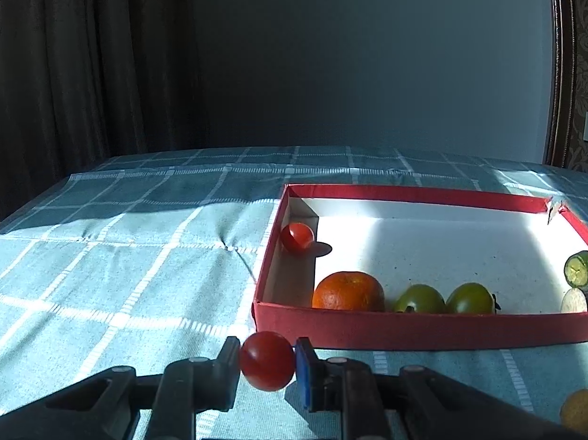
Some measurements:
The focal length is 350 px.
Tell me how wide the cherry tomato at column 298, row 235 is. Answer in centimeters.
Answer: 2.6 centimeters
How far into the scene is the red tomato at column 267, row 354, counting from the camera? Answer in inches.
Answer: 5.3 inches
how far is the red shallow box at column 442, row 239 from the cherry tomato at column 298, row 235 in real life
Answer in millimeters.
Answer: 143 millimeters
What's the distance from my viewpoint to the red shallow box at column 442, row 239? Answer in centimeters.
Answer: 30.9 centimeters
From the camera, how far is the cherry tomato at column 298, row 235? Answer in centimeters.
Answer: 29.1 centimeters
